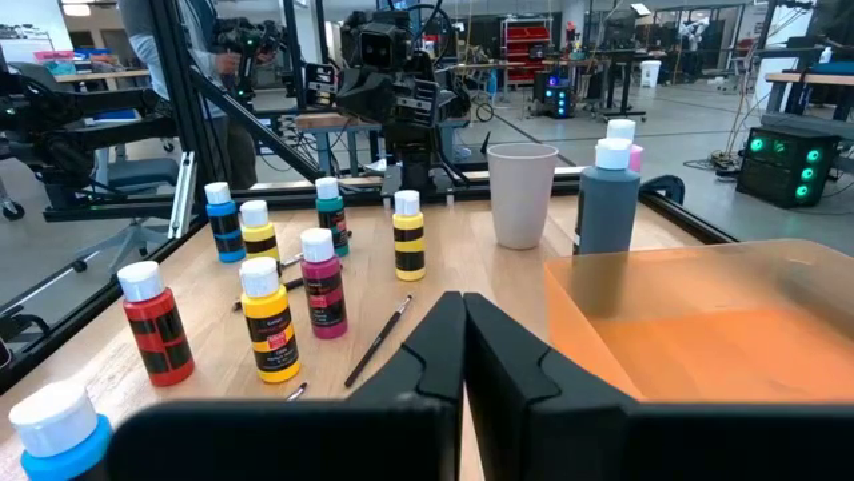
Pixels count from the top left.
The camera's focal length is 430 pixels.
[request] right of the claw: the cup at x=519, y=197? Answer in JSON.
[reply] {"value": true}
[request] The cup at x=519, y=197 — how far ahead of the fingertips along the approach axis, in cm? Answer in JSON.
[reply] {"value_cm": 41.2}
